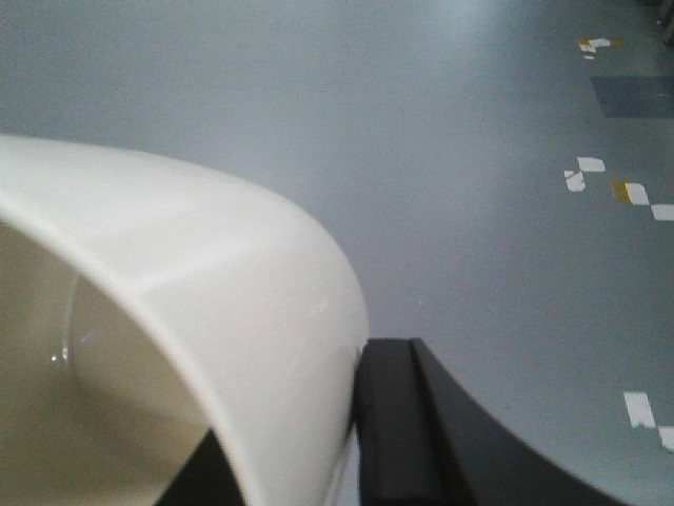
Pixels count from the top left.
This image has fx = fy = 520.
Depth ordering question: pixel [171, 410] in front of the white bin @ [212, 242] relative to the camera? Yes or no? no
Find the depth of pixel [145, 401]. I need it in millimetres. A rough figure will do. 161
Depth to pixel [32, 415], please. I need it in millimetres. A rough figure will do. 152
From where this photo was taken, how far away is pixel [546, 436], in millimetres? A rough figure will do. 1077
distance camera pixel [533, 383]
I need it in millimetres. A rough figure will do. 1142
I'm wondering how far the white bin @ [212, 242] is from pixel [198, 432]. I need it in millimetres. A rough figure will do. 90
